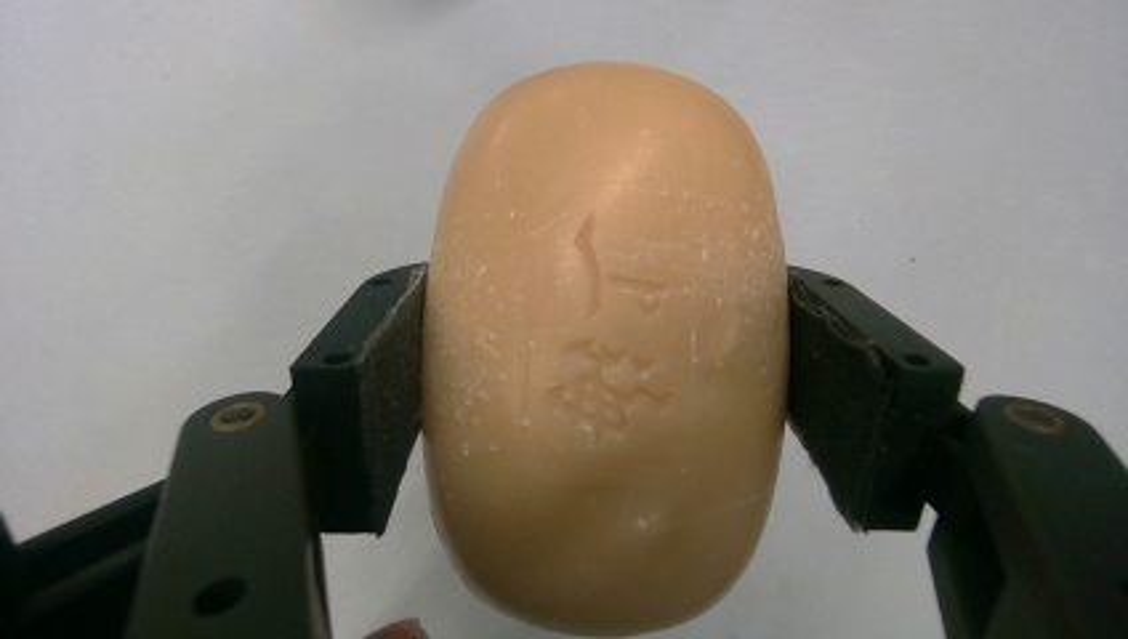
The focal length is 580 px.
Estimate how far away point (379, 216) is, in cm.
18.2
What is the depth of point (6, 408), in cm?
17.0
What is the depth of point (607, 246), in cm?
7.7
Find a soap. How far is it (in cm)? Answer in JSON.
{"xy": [605, 315], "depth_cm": 7.6}
